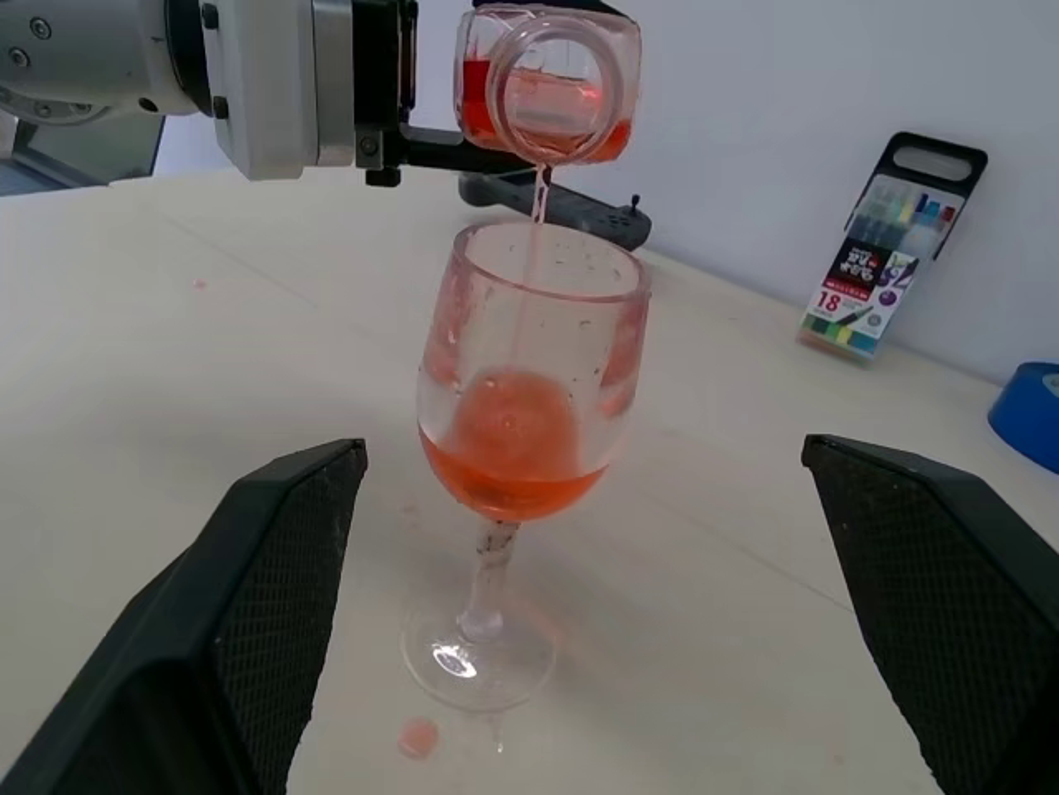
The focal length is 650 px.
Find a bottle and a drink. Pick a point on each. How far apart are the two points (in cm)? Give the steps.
Bottle: pixel (546, 75), depth: about 19.6 cm
Drink: pixel (505, 459), depth: about 20.7 cm
Gap in the image plane: about 11.8 cm
Depth gap = 20.7 - 19.6 = 1.1 cm
Straight-line distance = sqrt(gap in the image plane^2 + depth gap^2) = sqrt(11.8^2 + 1.1^2) = 11.9 cm
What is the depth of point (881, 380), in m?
0.563
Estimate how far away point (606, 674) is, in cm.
27.0
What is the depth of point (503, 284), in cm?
18.2
